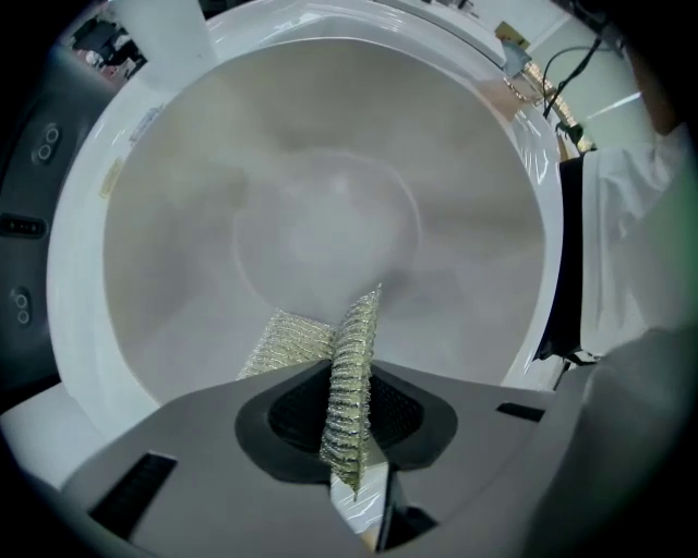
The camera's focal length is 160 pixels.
Does the point at x=356, y=164 lie beyond 250 mm of the camera? (yes/no)
Answer:
no
Looking at this photo, what's the depth of the point at x=469, y=184?
Answer:
143 mm
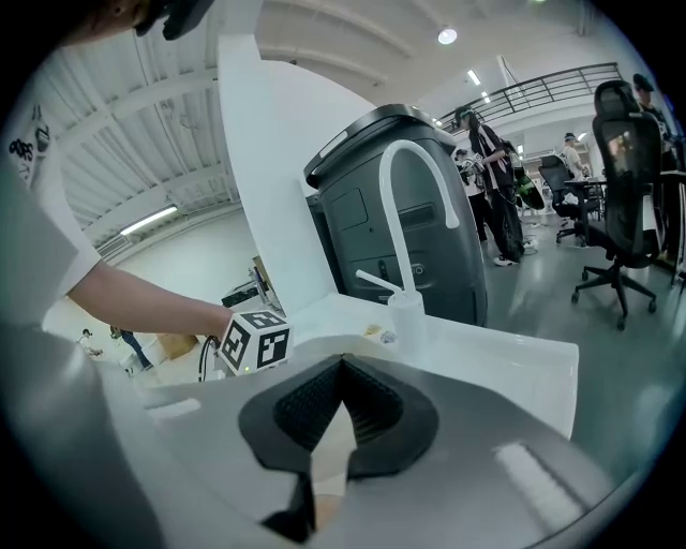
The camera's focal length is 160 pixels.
Does the faucet @ x=390, y=196 lie beyond 300 mm of the camera? (yes/no)
Answer:
no
Looking at this photo, what's the depth of the point at x=243, y=234?
Answer:
3287 mm
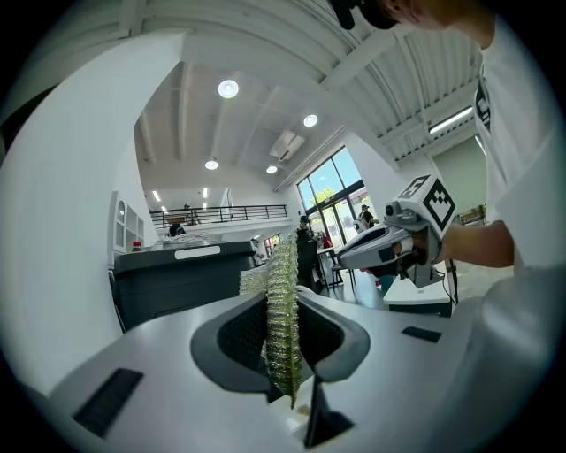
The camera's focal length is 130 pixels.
Does the point at x=246, y=253 lie beyond 220 mm of the camera? (yes/no)
Answer:
yes
Looking at this photo, what's the depth of the point at x=221, y=196?
Answer:
5653 mm
